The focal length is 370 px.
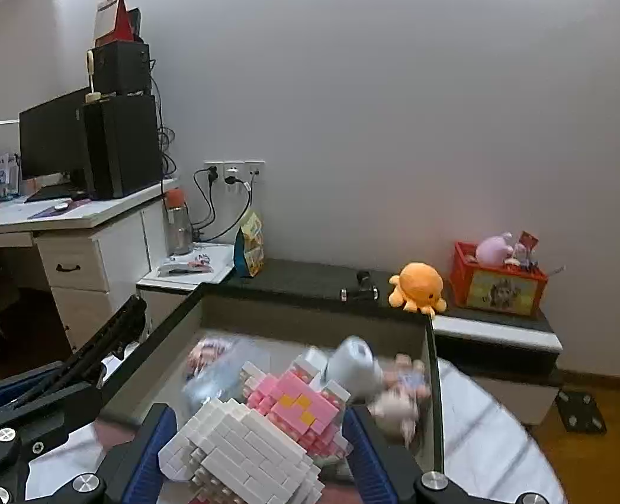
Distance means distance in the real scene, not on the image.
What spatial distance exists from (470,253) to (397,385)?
1.07 m

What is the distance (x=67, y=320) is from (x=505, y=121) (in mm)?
1711

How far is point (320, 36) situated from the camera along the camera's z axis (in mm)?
1117

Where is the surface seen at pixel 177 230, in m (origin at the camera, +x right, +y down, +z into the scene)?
(-0.498, -0.092, 1.332)

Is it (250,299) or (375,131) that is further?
(375,131)

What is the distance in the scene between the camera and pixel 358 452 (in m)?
0.09

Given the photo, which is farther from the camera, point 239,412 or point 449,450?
point 449,450

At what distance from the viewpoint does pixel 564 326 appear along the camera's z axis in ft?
4.20

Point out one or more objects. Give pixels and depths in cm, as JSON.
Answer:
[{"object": "orange plush octopus", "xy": [418, 285], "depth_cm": 106.4}, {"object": "red crate", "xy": [498, 279], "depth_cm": 108.1}, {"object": "desk", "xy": [57, 223], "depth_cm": 93.4}]

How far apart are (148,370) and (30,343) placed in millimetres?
1702

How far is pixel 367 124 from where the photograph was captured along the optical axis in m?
1.21

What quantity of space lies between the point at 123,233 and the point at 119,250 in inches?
2.38

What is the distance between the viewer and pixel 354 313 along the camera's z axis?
405mm

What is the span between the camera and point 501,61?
1.02 metres

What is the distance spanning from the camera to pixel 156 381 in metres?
0.32

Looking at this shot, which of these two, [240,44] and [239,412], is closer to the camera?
[239,412]

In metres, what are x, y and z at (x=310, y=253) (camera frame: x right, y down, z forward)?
(0.002, 0.004, 1.408)

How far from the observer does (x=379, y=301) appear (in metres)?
1.13
